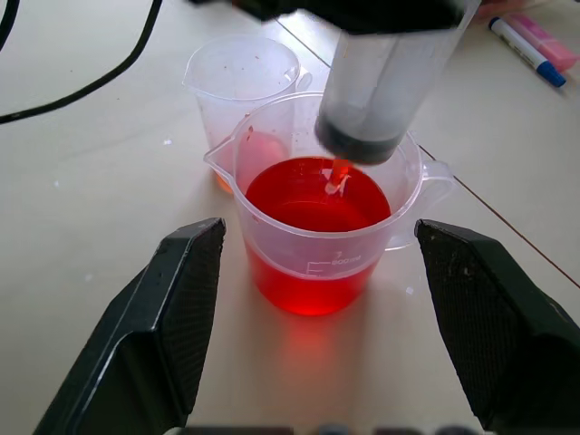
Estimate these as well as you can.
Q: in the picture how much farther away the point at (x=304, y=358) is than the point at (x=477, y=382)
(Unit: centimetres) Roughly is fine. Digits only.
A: 14
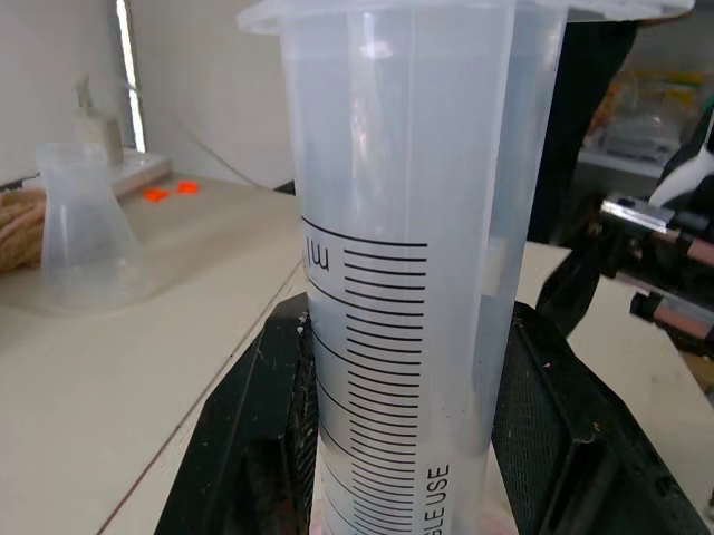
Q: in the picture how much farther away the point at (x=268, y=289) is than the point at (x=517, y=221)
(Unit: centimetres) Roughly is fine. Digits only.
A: 37
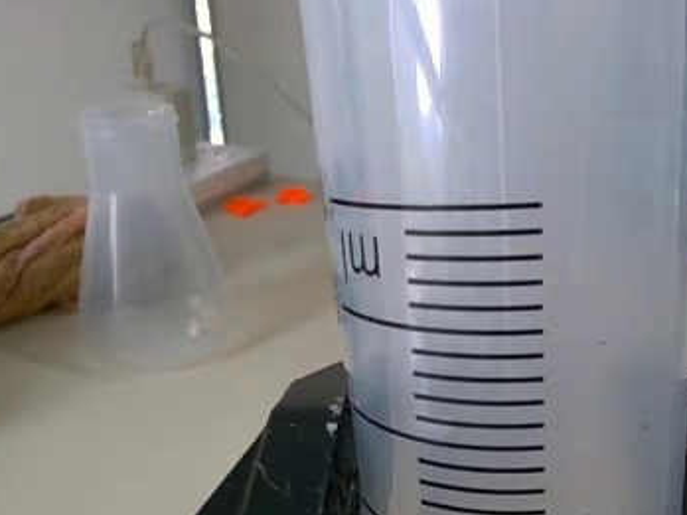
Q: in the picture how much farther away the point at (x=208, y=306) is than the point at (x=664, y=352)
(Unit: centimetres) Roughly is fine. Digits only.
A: 37
